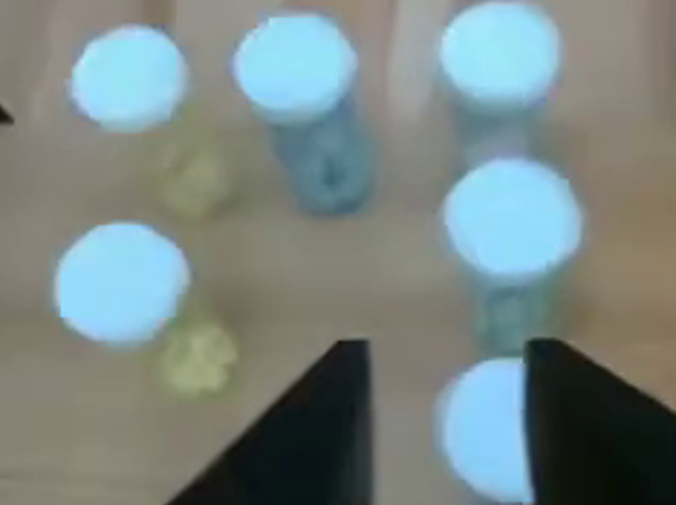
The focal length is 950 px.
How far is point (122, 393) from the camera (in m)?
0.252
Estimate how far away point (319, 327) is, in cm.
25.3
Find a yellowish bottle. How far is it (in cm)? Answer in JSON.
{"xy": [131, 304], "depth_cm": 19.5}
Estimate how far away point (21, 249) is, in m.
0.274
